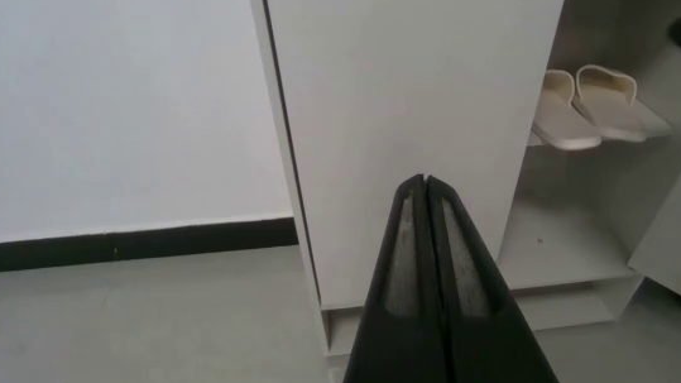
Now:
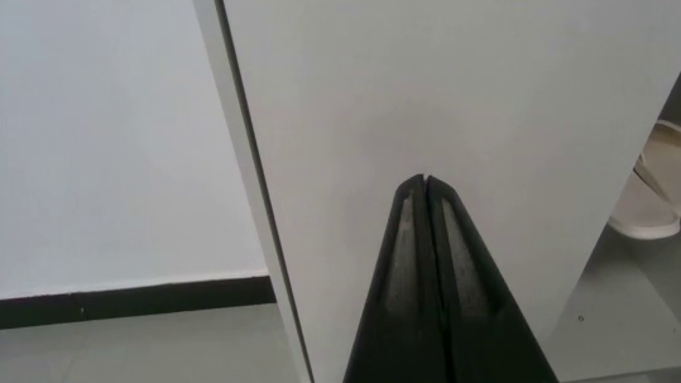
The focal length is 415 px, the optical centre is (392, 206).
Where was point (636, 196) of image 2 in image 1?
[569, 121]
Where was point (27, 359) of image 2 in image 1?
[71, 290]
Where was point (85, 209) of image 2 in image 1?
[124, 154]
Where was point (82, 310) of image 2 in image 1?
[116, 249]
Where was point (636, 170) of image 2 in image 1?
[573, 103]
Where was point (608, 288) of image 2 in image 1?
[564, 218]
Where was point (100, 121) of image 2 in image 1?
[141, 75]
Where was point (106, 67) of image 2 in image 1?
[149, 28]
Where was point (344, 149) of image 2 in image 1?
[342, 45]
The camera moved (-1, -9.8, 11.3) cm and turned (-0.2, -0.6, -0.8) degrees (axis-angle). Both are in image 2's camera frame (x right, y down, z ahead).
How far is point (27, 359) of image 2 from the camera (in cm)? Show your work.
Match in image 1: (71, 290)
Lens distortion: small
With the camera's turn undone = (71, 290) rotated by (0.2, 0.6, 0.8) degrees = (77, 283)
Disparity in y = 283 - 359 = -76 px
Pixels from centre = 283 - 206 = 77 px
Depth = (focal length * move down - pixels from centre * move ahead) / disparity = (415 * (-9.8) - 77 * 11.3) / (-76) = (-4067 - 870.1) / (-76) = -4937.1 / (-76) = 65.0 cm
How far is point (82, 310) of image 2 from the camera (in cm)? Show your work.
Match in image 1: (116, 249)
Lens distortion: small
With the camera's turn undone = (116, 249) rotated by (0.2, 0.6, 0.8) degrees = (122, 243)
Disparity in y = 243 - 310 = -67 px
Pixels from centre = 243 - 206 = 37 px
Depth = (focal length * move down - pixels from centre * move ahead) / disparity = (415 * (-9.8) - 37 * 11.3) / (-67) = (-4067 - 418.1) / (-67) = -4485.1 / (-67) = 66.9 cm
